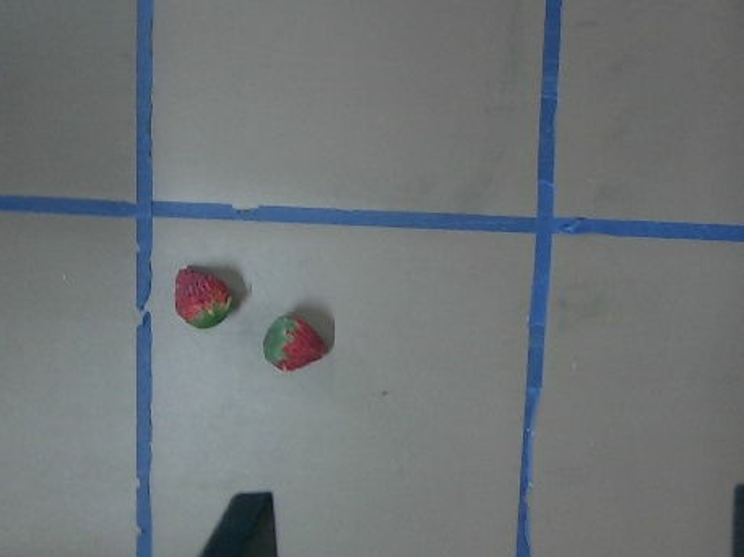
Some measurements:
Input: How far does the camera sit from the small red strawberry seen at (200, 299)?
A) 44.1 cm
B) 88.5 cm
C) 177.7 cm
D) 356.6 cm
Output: A
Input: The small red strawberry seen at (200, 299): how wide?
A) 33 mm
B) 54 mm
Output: A
